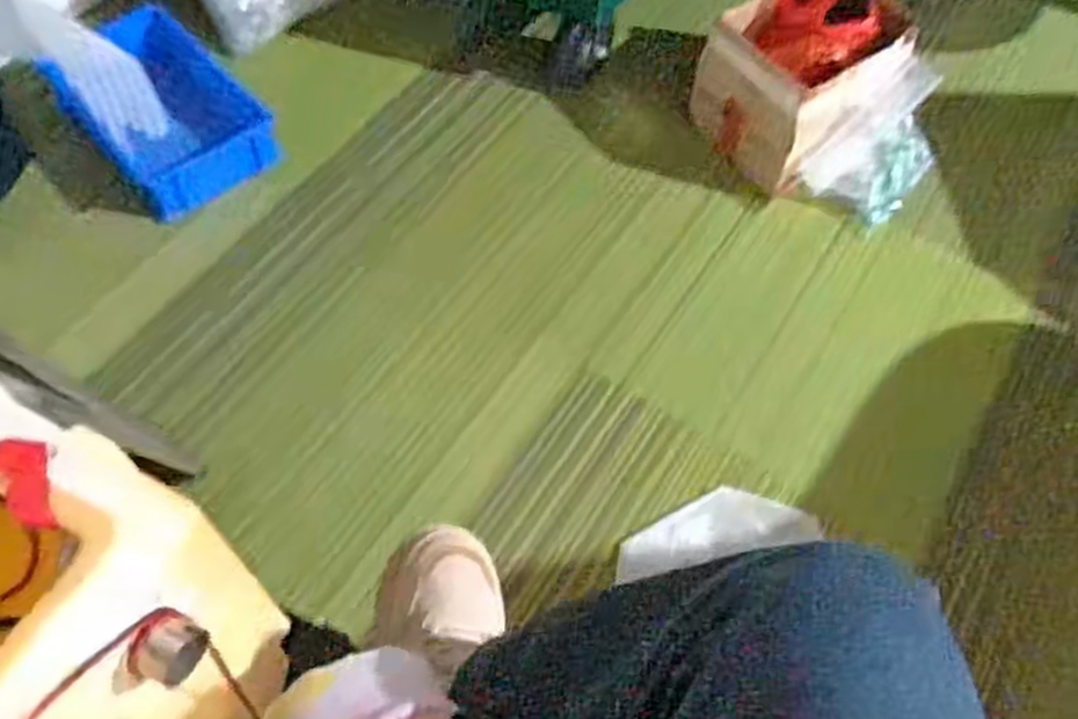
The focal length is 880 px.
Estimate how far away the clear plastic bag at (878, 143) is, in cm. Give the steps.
Edges: (807, 196), (938, 74)
Physical size ≈ 27.0 cm
Size in pixels = √((938 − 807)² + (196 − 74)²) = 179 px
Distance from the camera = focal length × physical size / size in pixels = 880 × 27.0 / 179 = 132.7 cm
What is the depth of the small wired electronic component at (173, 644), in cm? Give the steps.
Edges: (181, 613), (144, 680)
Physical size ≈ 3.7 cm
Size in pixels = √((181 − 144)² + (680 − 613)²) = 77 px
Distance from the camera = focal length × physical size / size in pixels = 880 × 3.7 / 77 = 42.3 cm
